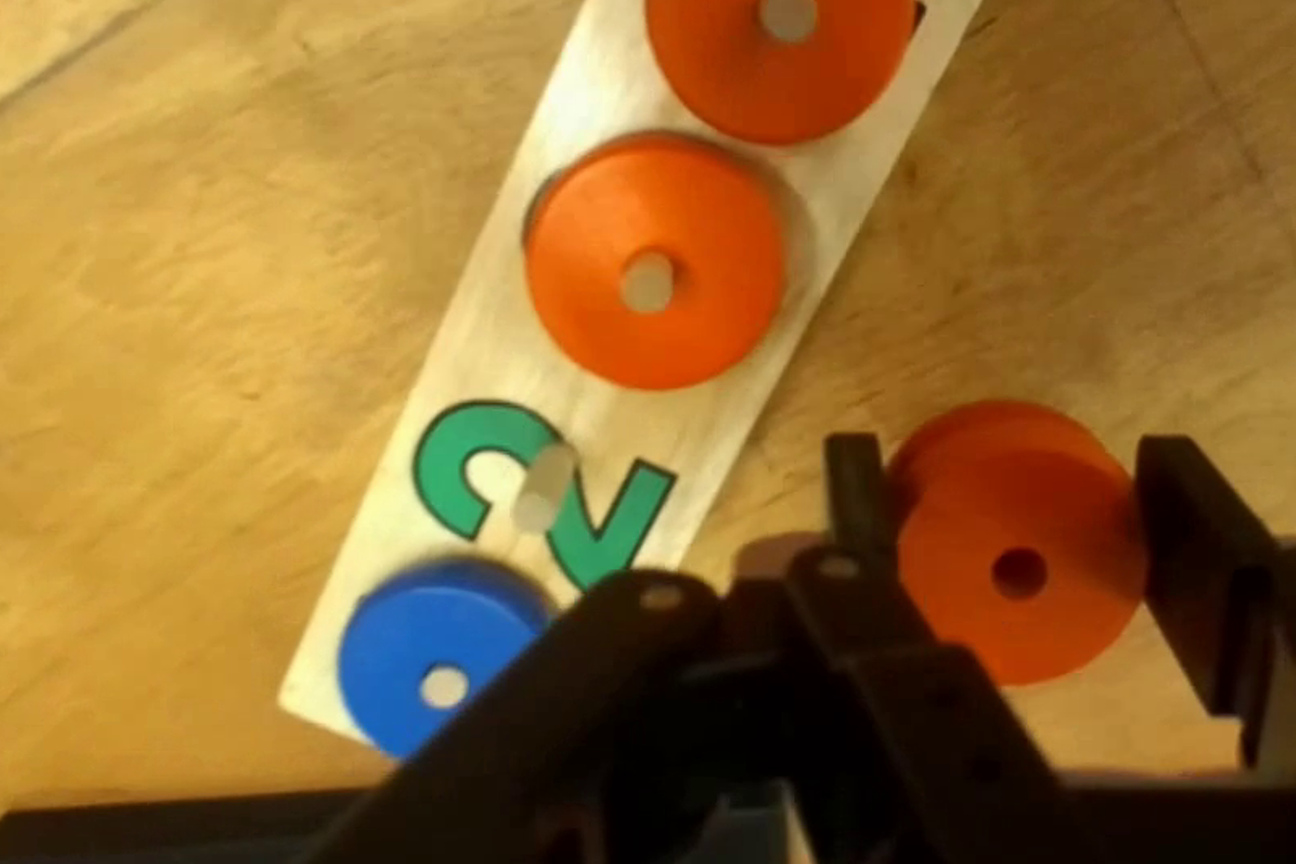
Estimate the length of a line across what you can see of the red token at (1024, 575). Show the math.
Real span: about 3.9 cm
Edge pixels: (992, 401), (1045, 682)
Apparent span = sqrt((1045 - 992)^2 + (682 - 401)^2) = 286 px
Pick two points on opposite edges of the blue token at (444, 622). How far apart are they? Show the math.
Real span: about 3.6 cm
Edge pixels: (348, 714), (504, 567)
Apparent span = sqrt((504 - 348)^2 + (714 - 567)^2) = 214 px
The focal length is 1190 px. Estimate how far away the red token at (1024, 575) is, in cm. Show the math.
Depth = focal length * real span / apparent span = 1190 * 3.9 / 286 = 16.2 cm
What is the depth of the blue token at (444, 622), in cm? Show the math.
Depth = focal length * real span / apparent span = 1190 * 3.6 / 214 = 20.0 cm
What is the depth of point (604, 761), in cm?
9.8
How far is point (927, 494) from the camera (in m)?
0.157
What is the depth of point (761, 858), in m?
0.222
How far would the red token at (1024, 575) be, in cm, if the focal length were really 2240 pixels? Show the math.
Depth = focal length * real span / apparent span = 2240 * 3.9 / 286 = 30.5 cm
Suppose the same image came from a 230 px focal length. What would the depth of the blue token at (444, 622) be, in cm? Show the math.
Depth = focal length * real span / apparent span = 230 * 3.6 / 214 = 3.9 cm
